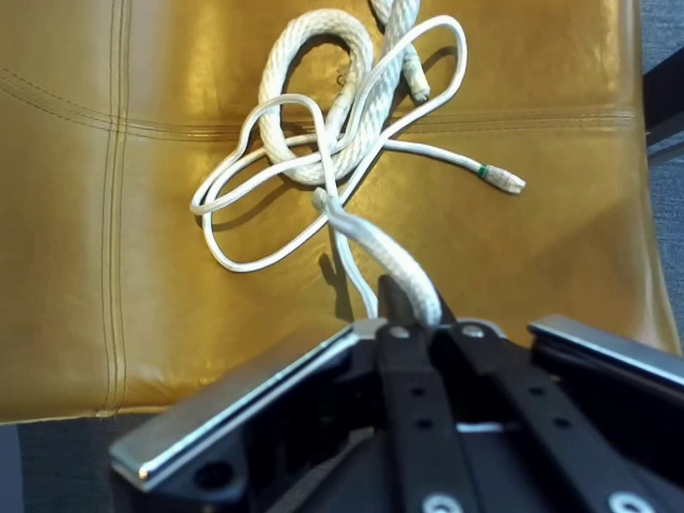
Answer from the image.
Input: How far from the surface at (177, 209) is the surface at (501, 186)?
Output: 246 mm
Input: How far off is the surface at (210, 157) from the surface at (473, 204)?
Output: 205 mm
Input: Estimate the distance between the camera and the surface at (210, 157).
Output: 404 mm
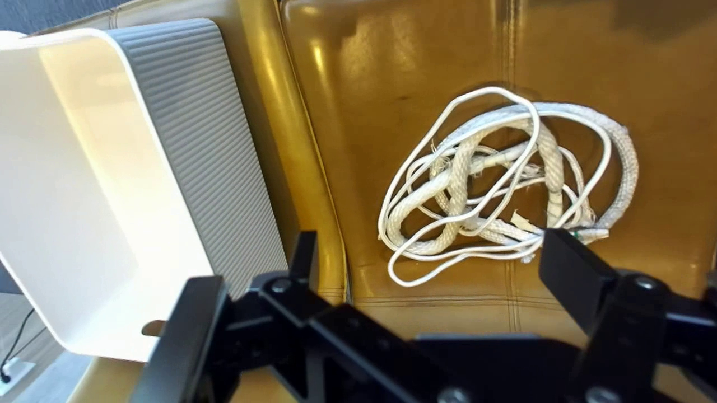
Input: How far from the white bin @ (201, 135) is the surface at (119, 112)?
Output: 195 mm
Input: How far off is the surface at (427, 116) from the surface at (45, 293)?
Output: 534 mm
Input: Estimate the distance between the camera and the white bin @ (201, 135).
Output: 407 mm
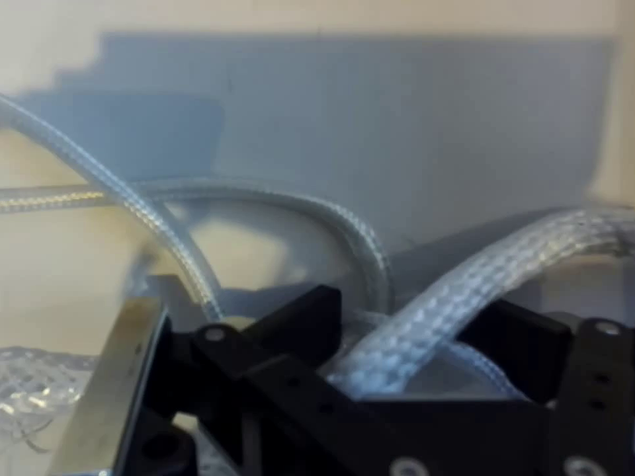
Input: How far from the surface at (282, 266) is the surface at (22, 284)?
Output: 78 mm
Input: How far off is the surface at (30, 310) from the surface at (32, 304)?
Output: 2 mm
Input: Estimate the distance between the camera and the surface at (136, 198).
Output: 138 mm
